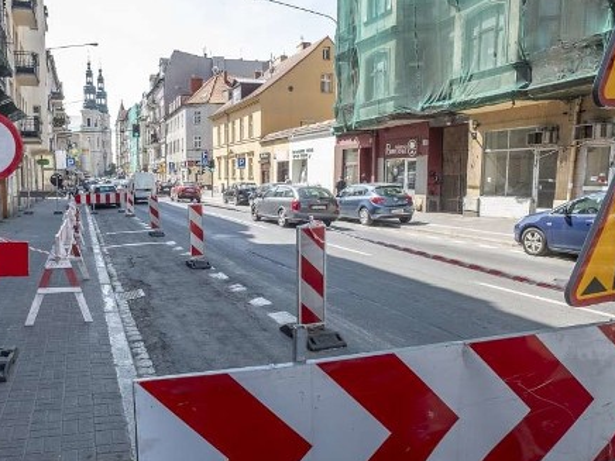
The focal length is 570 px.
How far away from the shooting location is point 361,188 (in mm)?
22145

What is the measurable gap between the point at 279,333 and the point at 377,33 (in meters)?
24.6

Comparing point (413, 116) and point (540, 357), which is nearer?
point (540, 357)

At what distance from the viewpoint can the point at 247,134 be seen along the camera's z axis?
165ft

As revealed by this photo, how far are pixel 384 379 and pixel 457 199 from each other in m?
24.7

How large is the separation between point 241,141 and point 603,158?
3589 cm

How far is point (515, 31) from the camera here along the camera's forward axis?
2082 centimetres

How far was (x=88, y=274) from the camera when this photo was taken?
32.6 feet

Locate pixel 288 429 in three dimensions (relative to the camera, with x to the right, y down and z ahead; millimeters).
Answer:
(-82, 732, 2088)

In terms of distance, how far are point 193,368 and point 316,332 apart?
152cm

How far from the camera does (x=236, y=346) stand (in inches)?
242

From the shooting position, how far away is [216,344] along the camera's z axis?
6.18m

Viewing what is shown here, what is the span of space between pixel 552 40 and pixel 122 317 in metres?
17.6

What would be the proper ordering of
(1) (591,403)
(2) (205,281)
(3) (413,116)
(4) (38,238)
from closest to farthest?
(1) (591,403), (2) (205,281), (4) (38,238), (3) (413,116)

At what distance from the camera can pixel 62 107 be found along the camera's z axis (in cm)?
6244

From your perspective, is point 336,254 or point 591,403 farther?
point 336,254

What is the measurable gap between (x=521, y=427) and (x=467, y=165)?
23484 mm

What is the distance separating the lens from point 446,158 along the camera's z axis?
26861 millimetres

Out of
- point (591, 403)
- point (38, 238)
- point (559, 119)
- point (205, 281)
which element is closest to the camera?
point (591, 403)

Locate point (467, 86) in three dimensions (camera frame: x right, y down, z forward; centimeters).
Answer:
(596, -554, 2305)

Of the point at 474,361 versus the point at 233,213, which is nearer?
the point at 474,361

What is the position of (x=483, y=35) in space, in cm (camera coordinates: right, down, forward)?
(642, -735, 2272)

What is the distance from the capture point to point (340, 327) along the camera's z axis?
6.96 m
